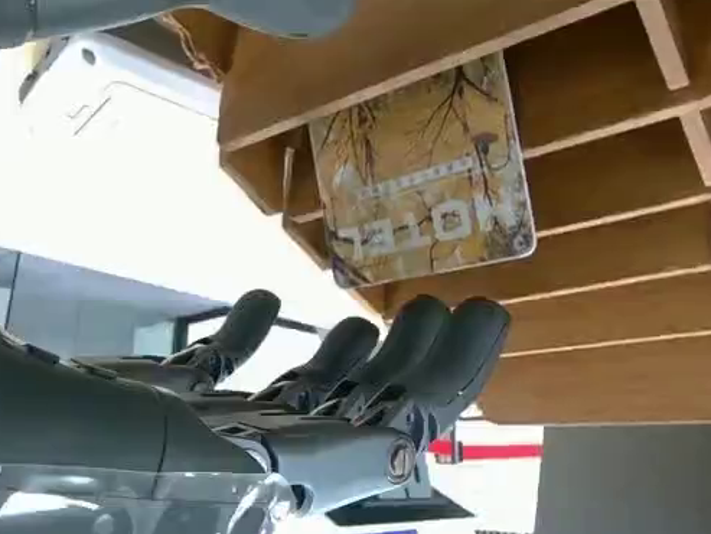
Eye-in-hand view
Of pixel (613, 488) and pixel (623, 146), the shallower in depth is pixel (623, 146).
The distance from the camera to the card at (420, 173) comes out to 13.2 cm.
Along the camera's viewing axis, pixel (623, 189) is 13.5 cm out.
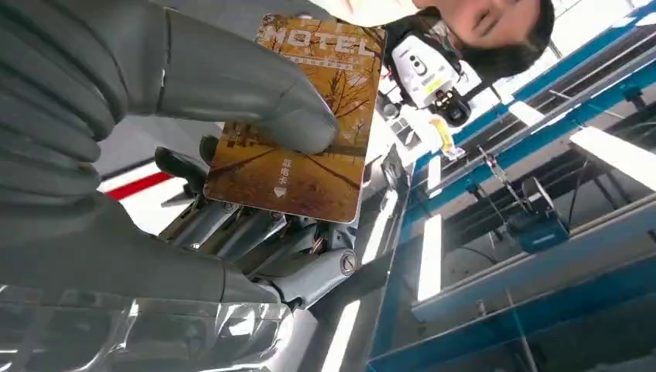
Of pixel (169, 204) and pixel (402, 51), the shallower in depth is pixel (169, 204).
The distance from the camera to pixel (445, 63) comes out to 186.7 cm.
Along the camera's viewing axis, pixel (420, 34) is 185.2 cm out.
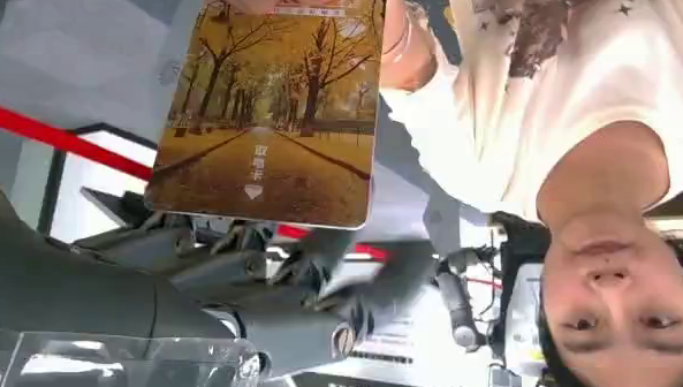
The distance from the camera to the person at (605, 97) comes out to 68.6 cm.
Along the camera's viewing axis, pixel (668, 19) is 68.0 cm out.
